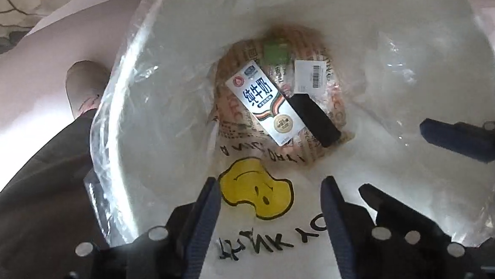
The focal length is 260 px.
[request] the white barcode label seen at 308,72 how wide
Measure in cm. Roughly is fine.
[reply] 4 centimeters
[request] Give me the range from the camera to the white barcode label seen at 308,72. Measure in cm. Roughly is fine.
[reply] 32 centimeters
